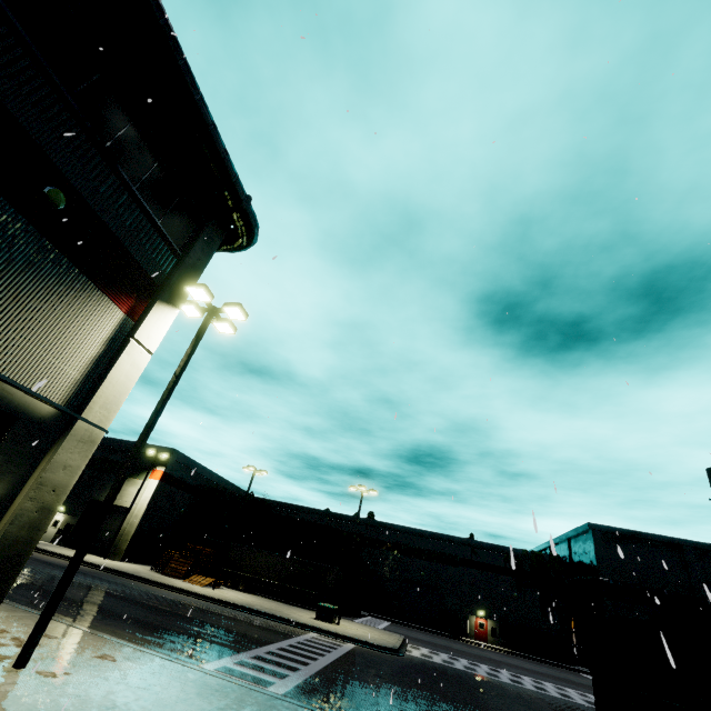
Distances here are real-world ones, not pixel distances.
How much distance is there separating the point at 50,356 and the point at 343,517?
1995 inches

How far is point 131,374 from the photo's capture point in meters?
10.3

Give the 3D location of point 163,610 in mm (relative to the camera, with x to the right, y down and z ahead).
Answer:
(-9728, 12943, 18047)

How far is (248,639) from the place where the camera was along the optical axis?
1630cm

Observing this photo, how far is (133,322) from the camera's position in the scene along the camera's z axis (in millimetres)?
10484

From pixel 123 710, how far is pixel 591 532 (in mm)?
56116

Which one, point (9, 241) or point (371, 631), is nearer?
point (9, 241)

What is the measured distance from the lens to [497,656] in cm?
3478

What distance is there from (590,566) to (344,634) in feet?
138

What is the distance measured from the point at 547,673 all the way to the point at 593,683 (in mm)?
35357

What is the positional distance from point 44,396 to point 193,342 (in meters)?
4.13

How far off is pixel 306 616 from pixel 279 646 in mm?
12326

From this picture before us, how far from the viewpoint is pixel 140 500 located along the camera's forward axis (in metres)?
36.0

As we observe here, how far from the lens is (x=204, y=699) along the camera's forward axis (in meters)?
8.10

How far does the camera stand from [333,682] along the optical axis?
42.2 ft

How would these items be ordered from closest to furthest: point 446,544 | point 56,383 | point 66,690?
point 66,690 < point 56,383 < point 446,544

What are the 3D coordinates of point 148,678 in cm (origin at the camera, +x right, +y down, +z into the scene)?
(-495, 771, 849)

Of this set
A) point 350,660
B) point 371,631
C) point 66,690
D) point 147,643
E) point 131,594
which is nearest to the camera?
point 66,690

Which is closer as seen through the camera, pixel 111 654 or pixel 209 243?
pixel 111 654

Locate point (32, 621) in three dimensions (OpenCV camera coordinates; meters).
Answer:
(-9.54, 7.86, 10.51)

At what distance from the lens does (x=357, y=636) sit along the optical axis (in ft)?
76.5

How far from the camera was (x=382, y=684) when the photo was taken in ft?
46.5

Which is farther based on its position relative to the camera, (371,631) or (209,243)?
(371,631)
